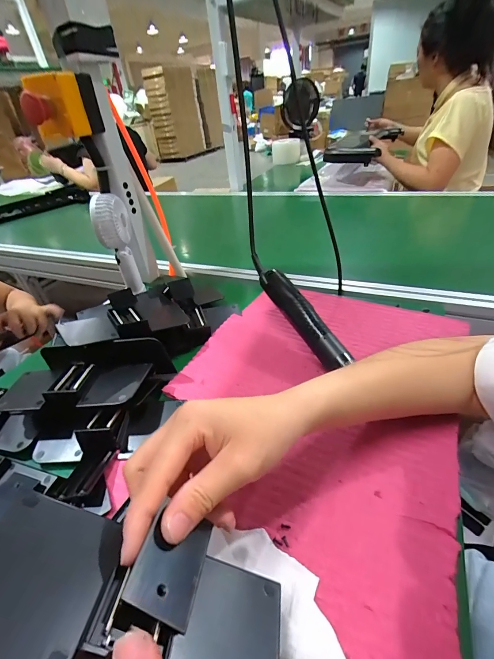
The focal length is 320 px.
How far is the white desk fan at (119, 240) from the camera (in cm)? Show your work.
Opposite edges: (104, 193), (133, 295)
Actual size ≈ 18.8 cm
Size in pixels = √((133 − 104)² + (295 − 193)²) = 106 px
Depth = focal length × actual size ÷ size in pixels = 320 × 18.8 ÷ 106 = 56.8 cm
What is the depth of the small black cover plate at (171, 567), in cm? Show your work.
Opposite edges: (207, 520), (177, 632)
Actual size ≈ 6.2 cm
Size in pixels = √((207 − 177)² + (632 − 520)²) = 116 px
Depth = focal length × actual size ÷ size in pixels = 320 × 6.2 ÷ 116 = 17.1 cm
